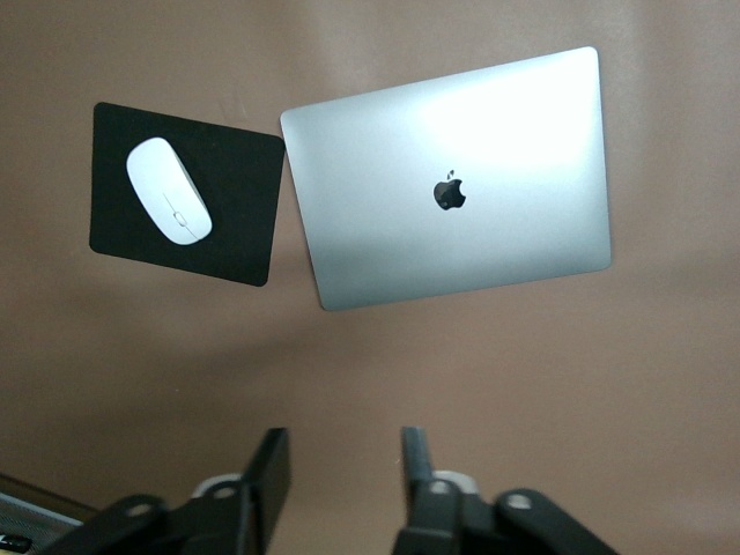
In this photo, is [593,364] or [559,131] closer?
[559,131]

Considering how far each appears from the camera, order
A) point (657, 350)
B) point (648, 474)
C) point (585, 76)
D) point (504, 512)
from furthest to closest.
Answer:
point (648, 474) > point (657, 350) > point (585, 76) > point (504, 512)

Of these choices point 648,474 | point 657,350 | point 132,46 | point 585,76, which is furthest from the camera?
point 648,474

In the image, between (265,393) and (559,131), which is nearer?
(559,131)

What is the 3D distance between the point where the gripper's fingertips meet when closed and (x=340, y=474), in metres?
0.423

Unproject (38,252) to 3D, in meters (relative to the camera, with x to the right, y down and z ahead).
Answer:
(-0.385, -0.034, 0.510)

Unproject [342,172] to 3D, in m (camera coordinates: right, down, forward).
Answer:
(-0.031, -0.111, 0.452)

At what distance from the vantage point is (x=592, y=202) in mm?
439

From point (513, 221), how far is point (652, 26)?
8.22 inches

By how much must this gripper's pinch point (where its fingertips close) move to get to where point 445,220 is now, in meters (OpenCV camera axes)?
(0.083, -0.125, 0.291)

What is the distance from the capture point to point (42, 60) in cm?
45.6

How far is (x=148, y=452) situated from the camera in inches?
22.25

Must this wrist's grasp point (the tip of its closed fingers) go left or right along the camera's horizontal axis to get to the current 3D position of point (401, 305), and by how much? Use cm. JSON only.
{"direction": "right", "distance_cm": 4.1}

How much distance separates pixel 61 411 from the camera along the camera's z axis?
1.842ft

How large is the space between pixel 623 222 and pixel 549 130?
12.0 centimetres

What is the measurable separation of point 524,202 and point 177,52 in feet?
1.235

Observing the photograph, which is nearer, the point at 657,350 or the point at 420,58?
the point at 420,58

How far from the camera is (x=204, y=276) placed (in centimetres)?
50.0

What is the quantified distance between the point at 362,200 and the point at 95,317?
34.7 cm

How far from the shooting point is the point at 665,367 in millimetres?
479

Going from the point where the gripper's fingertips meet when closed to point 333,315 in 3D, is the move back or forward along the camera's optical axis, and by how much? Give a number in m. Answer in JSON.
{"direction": "forward", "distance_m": 0.333}

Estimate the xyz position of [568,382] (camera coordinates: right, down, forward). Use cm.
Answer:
(21.5, 11.0, 49.3)

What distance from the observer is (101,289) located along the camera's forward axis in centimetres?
51.5

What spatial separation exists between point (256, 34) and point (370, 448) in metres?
0.465

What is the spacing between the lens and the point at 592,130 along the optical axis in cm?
42.2

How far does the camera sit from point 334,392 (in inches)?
20.50
